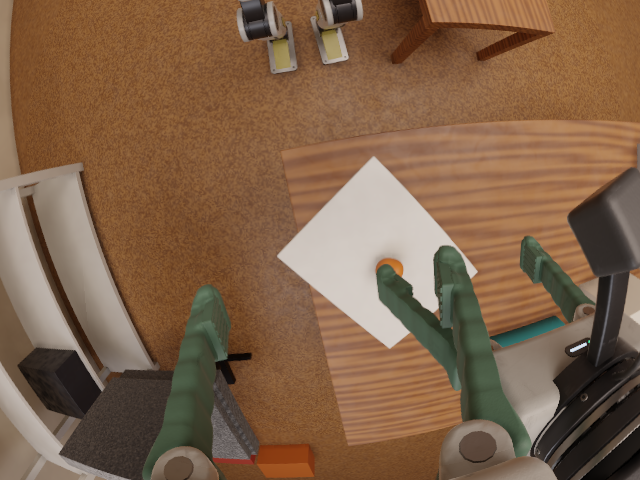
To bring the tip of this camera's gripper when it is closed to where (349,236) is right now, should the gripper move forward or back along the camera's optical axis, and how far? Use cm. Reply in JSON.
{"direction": "forward", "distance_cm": 29.9}

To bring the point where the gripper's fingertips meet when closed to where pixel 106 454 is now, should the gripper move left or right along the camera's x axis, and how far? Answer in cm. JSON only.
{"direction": "left", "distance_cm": 62.3}

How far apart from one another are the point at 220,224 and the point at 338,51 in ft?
2.89

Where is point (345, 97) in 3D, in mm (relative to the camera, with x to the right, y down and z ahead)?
(102, -567, 1111)

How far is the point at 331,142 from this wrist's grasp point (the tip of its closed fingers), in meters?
0.31

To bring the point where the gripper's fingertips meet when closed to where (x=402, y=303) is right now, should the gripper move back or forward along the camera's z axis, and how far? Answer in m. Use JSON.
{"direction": "forward", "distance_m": 0.021}

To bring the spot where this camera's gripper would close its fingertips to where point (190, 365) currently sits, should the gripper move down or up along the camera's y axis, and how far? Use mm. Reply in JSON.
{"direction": "down", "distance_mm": 21}

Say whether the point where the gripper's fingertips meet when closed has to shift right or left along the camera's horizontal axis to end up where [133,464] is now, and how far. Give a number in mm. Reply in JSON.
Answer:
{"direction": "left", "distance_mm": 506}

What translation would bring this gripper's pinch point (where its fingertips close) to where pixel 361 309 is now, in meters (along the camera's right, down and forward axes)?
(0.068, 0.092, 0.341)

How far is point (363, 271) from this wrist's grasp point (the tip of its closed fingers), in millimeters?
325

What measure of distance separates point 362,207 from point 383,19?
3.378 feet

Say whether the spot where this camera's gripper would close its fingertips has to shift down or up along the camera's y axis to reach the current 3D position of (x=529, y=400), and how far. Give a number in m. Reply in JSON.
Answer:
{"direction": "down", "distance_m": 0.030}

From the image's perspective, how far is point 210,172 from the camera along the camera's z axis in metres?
1.21

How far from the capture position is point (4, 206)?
0.78 m

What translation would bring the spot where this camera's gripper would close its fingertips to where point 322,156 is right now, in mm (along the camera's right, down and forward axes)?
(-1, -154, 264)

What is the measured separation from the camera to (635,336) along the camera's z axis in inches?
3.22

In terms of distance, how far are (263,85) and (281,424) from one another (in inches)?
75.85

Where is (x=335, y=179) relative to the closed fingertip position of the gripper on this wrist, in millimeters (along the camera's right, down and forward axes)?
(19, -121, 275)

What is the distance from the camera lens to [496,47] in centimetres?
86.0

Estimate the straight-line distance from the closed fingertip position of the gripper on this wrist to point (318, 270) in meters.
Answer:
0.32
